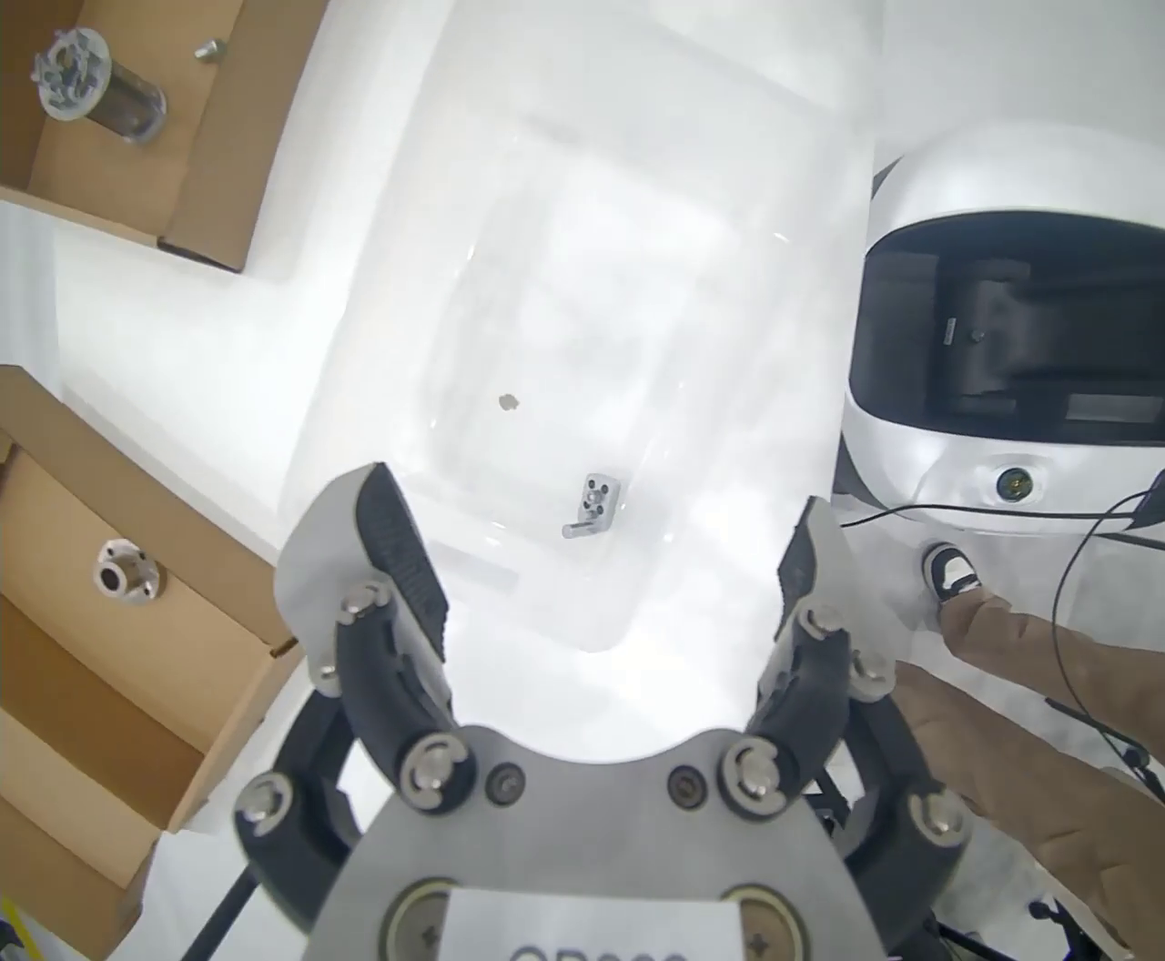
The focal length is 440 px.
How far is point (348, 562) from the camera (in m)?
0.089
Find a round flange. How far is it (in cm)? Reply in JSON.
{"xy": [126, 573], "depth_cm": 30.4}
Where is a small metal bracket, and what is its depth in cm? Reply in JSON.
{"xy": [591, 507], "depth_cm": 31.6}
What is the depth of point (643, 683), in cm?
35.1
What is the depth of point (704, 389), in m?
0.308
